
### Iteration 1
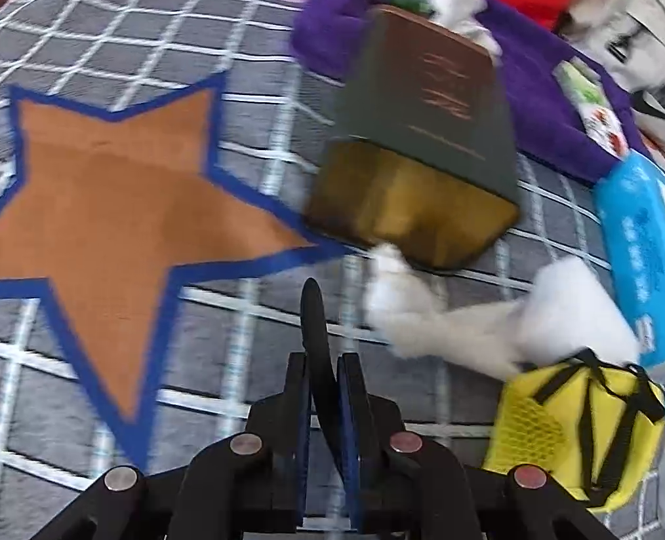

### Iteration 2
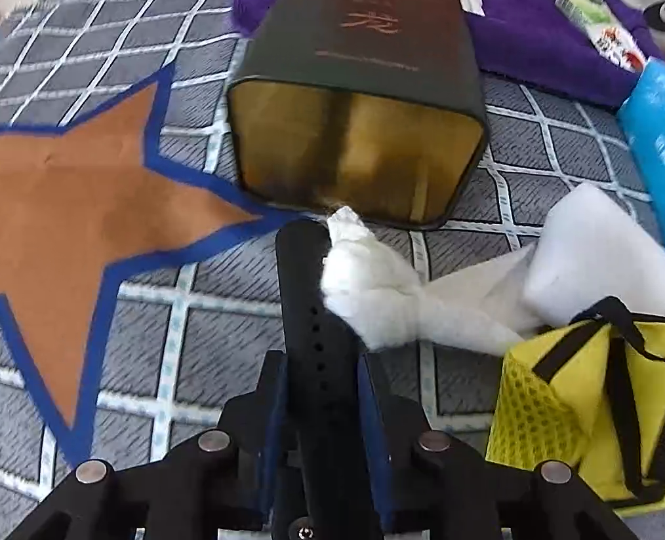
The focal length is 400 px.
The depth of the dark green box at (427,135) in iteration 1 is 13.6 centimeters.
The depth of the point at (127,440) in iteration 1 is 11.7 centimeters.
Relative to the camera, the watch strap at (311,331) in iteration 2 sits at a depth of 12.1 centimeters.
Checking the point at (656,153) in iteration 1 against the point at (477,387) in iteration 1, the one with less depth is the point at (477,387) in iteration 1.
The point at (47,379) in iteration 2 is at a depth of 11.3 centimeters.
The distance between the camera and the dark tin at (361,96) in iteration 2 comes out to 10.2 centimeters.
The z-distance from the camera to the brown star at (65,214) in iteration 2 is 14.1 centimeters.
